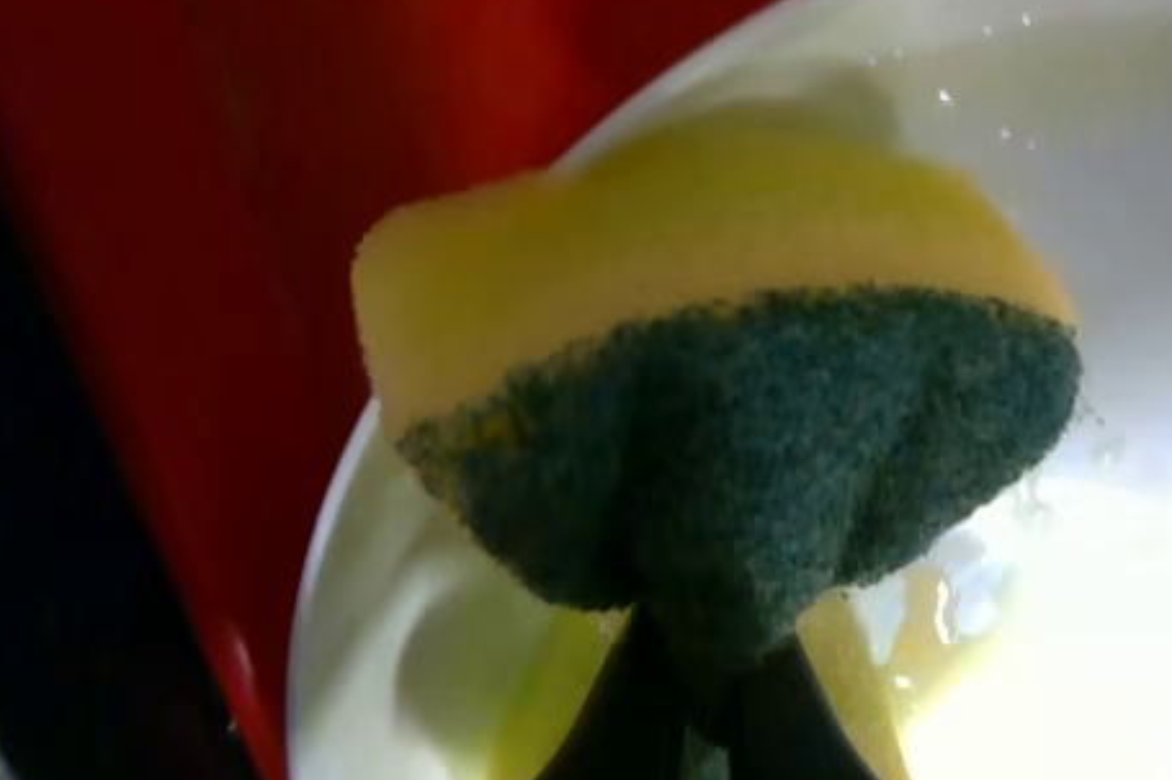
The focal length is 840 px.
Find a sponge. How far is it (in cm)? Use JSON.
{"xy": [722, 359], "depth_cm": 7.0}
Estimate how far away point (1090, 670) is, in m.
0.121
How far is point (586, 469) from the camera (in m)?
0.073
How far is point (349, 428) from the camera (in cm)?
9.4
